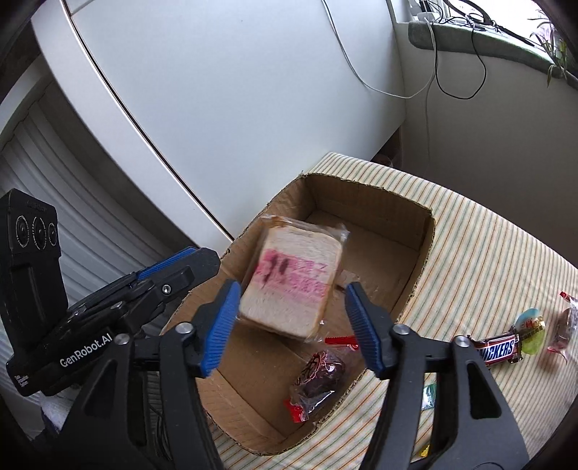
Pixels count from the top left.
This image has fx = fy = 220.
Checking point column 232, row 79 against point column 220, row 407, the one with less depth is point column 220, row 407.
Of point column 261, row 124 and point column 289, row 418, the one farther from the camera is point column 261, row 124.
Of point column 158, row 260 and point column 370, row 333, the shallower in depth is point column 370, row 333.
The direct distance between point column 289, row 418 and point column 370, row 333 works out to 16.5 cm.
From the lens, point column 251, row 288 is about 19.8 cm away.
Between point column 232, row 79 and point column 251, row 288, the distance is 23.8 cm.
